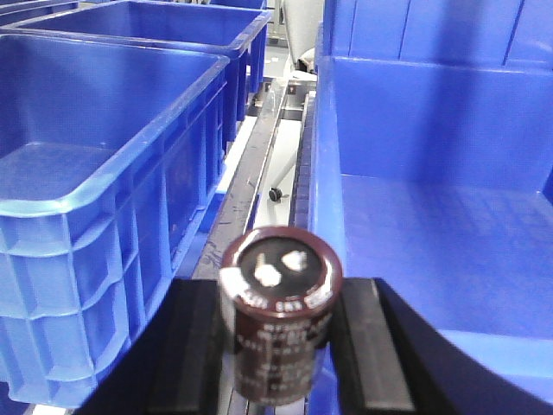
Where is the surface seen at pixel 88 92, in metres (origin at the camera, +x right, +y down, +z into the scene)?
(-0.266, -0.140, 0.605)

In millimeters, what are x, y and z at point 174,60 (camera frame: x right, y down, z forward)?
(-136, -175, 568)

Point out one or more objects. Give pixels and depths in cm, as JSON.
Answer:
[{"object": "capacitor", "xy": [281, 303], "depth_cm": 9.1}]

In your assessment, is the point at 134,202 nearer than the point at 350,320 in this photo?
No

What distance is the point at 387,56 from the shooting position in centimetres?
54.4

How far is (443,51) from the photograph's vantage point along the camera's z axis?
1.737ft

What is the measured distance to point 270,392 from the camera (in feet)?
0.334

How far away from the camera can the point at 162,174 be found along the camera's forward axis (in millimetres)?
353

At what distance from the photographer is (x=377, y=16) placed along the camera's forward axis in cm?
52.0

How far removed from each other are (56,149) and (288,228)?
625 millimetres

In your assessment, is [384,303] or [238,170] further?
[238,170]

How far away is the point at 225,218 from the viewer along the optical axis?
0.483 m

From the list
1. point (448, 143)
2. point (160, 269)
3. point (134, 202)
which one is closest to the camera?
point (134, 202)

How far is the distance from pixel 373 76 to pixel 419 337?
502 mm

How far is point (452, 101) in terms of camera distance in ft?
1.790

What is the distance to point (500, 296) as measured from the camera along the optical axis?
42.5cm

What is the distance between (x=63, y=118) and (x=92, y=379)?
1.486 ft

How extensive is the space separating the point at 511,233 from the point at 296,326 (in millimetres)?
500
